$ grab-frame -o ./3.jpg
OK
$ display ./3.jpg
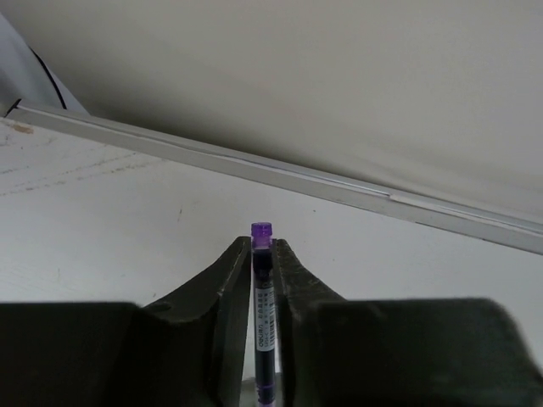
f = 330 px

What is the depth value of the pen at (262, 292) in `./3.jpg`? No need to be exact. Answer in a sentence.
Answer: The pen at (262, 292) in `./3.jpg` sits about 13 centimetres away.
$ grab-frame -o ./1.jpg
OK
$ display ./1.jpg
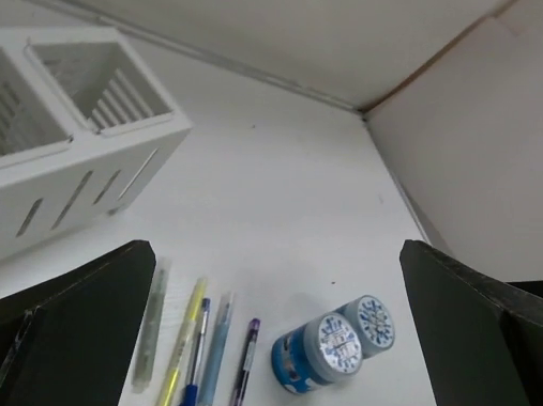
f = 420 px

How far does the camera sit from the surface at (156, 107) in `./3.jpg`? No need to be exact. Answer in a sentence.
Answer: The surface at (156, 107) in `./3.jpg` sits about 43 centimetres away.
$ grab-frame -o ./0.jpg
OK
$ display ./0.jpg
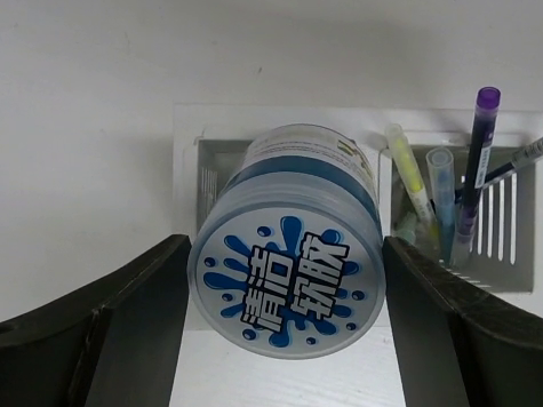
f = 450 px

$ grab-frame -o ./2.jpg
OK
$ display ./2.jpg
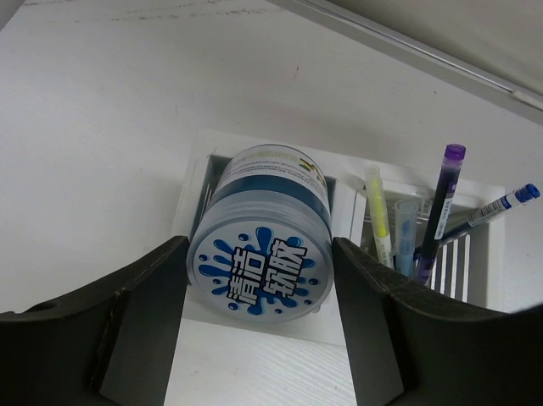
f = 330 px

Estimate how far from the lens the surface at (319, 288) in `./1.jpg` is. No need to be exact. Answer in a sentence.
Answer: The depth is 54 centimetres.
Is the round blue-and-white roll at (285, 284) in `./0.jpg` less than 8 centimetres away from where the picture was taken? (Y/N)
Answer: N
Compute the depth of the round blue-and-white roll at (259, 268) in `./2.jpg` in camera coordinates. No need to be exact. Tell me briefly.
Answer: Looks like 13 centimetres.
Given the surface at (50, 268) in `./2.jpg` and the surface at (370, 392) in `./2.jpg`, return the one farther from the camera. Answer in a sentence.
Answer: That's the surface at (50, 268) in `./2.jpg`.
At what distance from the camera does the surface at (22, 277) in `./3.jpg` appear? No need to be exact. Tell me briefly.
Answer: Maybe 32 centimetres.
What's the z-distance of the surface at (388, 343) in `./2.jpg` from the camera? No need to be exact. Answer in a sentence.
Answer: I'd estimate 8 centimetres.
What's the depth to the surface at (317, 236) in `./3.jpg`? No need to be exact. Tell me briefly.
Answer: Looks like 36 centimetres.
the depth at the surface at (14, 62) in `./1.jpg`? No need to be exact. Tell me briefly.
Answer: 26 centimetres.
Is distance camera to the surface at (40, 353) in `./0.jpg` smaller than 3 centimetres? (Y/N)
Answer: N
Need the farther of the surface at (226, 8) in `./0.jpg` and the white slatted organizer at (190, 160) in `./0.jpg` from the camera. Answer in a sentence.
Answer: I'd go with the surface at (226, 8) in `./0.jpg`.
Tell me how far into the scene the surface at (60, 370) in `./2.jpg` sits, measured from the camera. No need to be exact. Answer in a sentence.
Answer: That's 6 centimetres.
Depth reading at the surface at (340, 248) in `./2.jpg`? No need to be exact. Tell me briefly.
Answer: Depth: 13 centimetres.
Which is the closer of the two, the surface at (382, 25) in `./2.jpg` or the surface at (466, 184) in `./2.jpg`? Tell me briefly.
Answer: The surface at (466, 184) in `./2.jpg`.
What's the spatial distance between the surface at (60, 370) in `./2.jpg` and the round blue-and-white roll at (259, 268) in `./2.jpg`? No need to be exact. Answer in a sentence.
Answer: I'd say 8 centimetres.
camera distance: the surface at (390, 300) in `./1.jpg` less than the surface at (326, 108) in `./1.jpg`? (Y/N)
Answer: Y
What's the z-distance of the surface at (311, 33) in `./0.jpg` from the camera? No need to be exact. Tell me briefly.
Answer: Roughly 33 centimetres.
